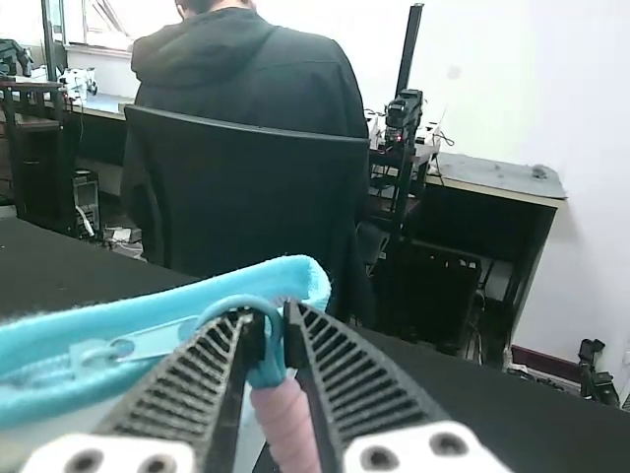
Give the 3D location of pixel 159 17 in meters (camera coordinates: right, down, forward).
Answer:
(-0.723, -1.040, 2.174)

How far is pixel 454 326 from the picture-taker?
163.5cm

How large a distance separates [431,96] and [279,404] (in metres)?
1.810

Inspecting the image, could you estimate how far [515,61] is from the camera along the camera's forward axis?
1.610m

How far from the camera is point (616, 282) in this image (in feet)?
4.997

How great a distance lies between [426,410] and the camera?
0.089 meters

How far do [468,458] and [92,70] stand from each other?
115.63 inches

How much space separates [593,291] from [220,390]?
179.5 cm

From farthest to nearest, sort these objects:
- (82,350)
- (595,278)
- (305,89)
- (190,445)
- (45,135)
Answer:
(45,135), (595,278), (305,89), (82,350), (190,445)

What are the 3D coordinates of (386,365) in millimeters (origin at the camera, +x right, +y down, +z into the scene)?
(18, 30, 102)

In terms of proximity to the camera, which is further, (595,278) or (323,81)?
(595,278)

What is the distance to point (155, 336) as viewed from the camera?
0.430 ft

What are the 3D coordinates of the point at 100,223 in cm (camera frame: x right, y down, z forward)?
(-112.3, -4.7, 241.6)

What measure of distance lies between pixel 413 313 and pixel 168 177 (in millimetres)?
1141

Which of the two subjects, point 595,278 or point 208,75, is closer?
point 208,75

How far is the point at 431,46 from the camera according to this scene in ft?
5.694

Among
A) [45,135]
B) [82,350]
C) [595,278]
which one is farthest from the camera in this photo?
[45,135]

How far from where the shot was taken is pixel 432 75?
1761mm

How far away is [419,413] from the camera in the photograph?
8.8cm

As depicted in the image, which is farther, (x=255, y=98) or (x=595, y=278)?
(x=595, y=278)

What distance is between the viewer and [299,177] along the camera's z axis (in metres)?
0.777

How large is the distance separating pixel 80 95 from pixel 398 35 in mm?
1672

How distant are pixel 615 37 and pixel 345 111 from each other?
1164 mm
